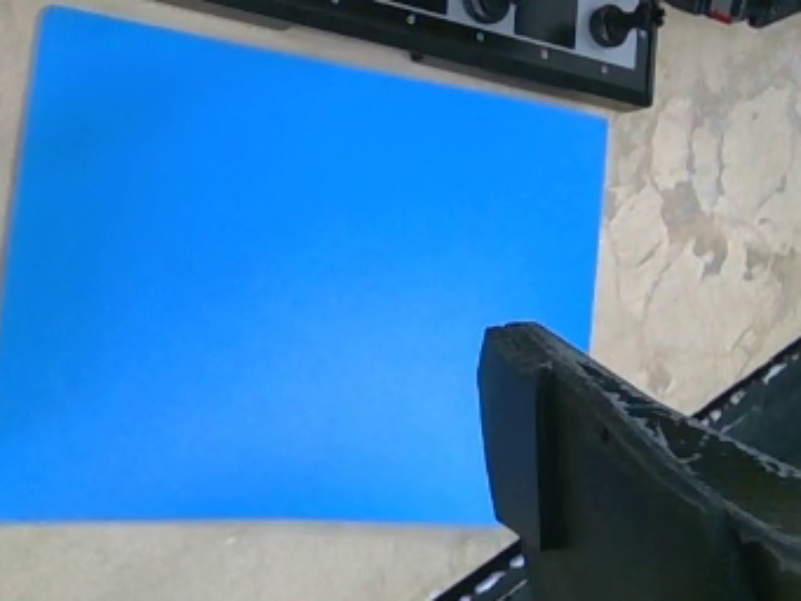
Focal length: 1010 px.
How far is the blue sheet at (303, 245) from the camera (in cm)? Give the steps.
Actual size ≈ 15.7 cm
Edge pixels: (265, 518), (329, 67)
Apparent size = √((329 − 265)² + (518 − 67)²) = 456 px
Distance = focal length × actual size / apparent size = 1010 × 15.7 / 456 = 34.8 cm
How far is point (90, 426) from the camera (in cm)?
31.9
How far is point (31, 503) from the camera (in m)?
0.310
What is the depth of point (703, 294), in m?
0.451
